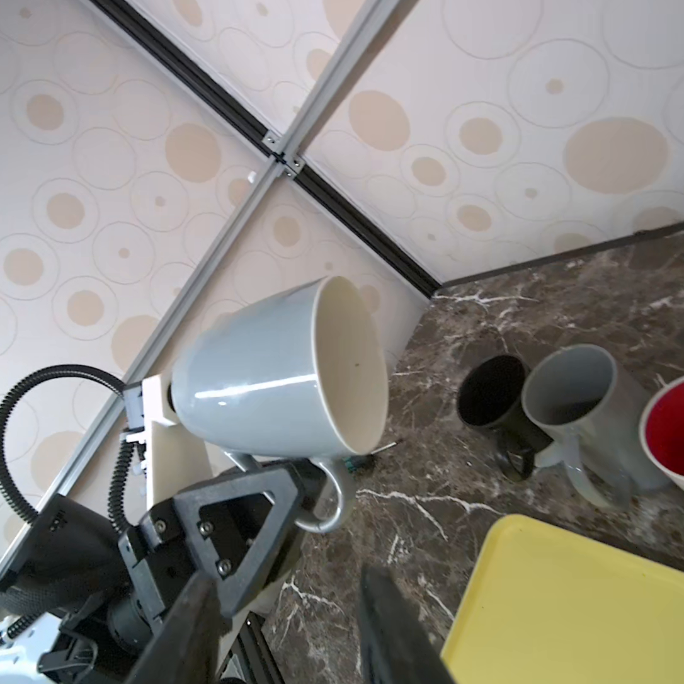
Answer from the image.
To centre the yellow tray at (x=590, y=638), which direction would be productive to pan, left or right? right
To shove the yellow tray at (x=590, y=638) toward the middle of the image, which side of it do you press on, left or right? right
